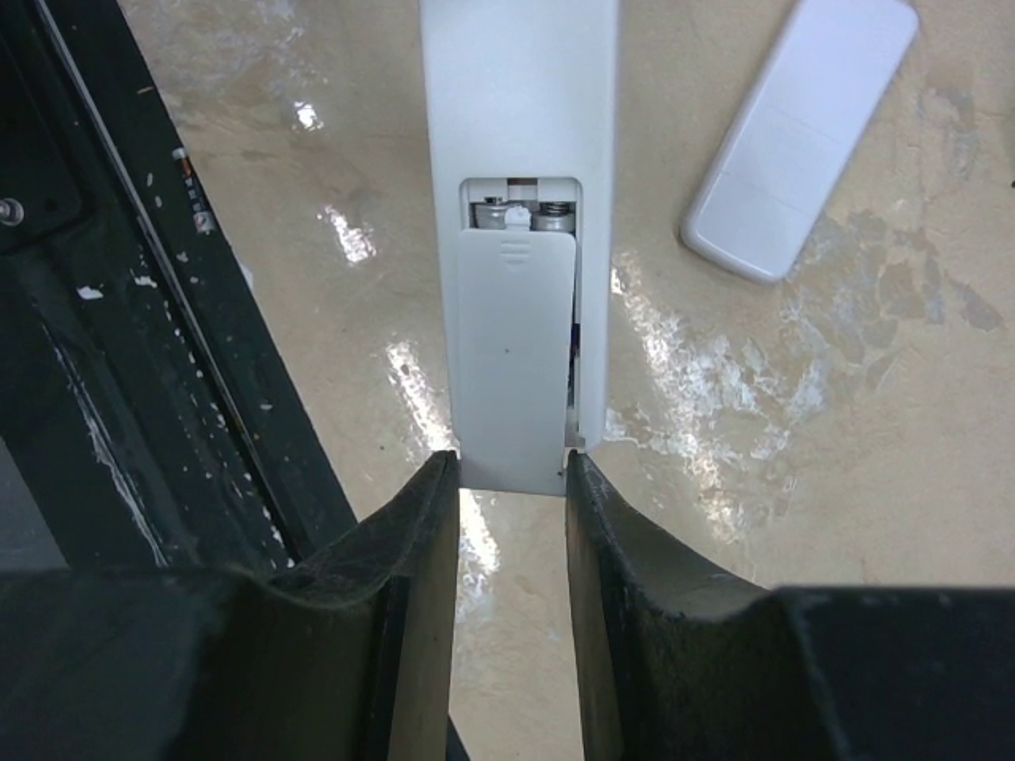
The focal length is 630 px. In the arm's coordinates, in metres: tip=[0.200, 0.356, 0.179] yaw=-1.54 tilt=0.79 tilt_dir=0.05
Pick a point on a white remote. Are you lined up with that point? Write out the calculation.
White remote: pixel (798, 127)
Going straight down, the gripper lands at: (514, 465)
Error right in the picture ≈ 0.123 m
Error up in the picture ≈ 0.123 m
Picture right, in the arm's axes = (cos(yaw), sin(yaw)) = (cos(-1.54), sin(-1.54)) = (0.031, -1.000)
Picture up, in the arm's axes = (-sin(yaw), cos(yaw)) = (1.000, 0.031)
Move = error right × picture right + error up × picture up = 0.123 × (0.031, -1.000) + 0.123 × (1.000, 0.031) = (0.127, -0.119) m
New position = tip + move = (0.200, 0.356) + (0.127, -0.119) = (0.327, 0.237) m
Length of the move = √(0.127² + (-0.119)²) = 0.174 m
Lined up (within 0.02 m)? 0.174 ≥ 0.02, so no
